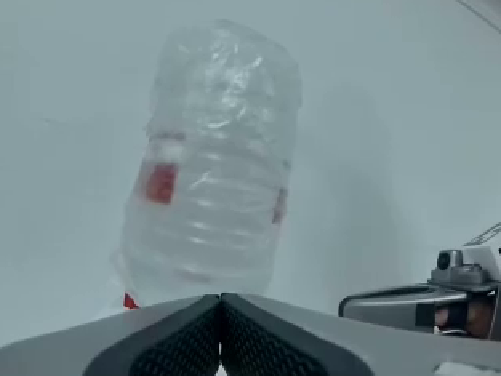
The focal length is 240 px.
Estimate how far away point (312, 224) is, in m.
0.56
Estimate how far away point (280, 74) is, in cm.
34.7
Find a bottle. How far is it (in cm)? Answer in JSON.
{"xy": [207, 208], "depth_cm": 29.6}
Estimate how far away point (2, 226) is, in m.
0.55
